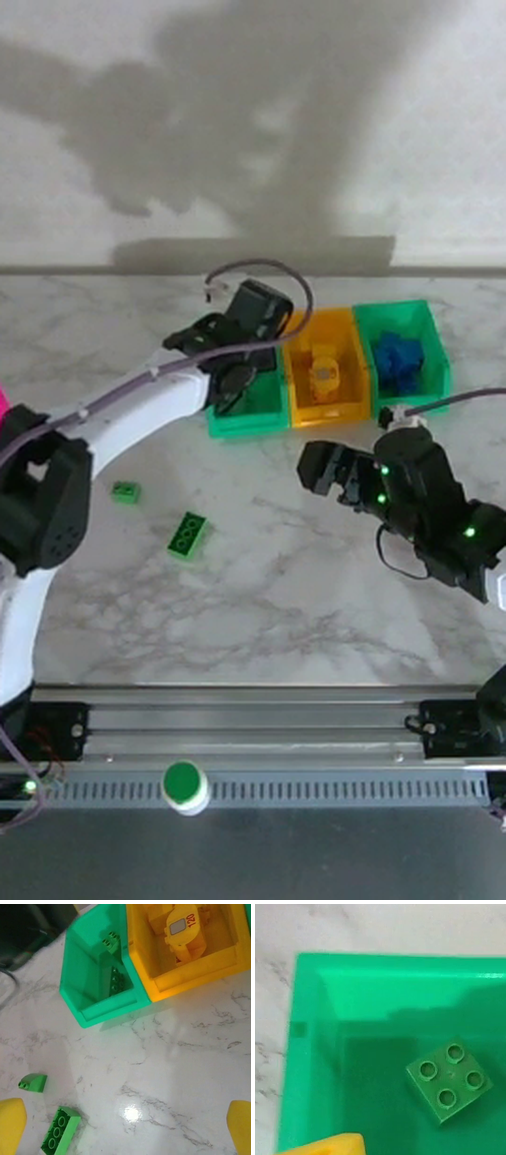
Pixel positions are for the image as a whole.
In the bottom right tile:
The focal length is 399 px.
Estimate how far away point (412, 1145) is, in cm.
21.8
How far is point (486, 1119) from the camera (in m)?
0.226
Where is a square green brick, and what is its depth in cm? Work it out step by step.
Pixel: (449, 1079)
Endpoints: (433, 1052), (467, 1105)
Apparent span = √((467 - 433)² + (1105 - 1052)²) = 63 px
Real span ≈ 3.0 cm
Depth = focal length × real span / apparent span = 399 × 3.0 / 63 = 19.0 cm
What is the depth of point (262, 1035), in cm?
23.3
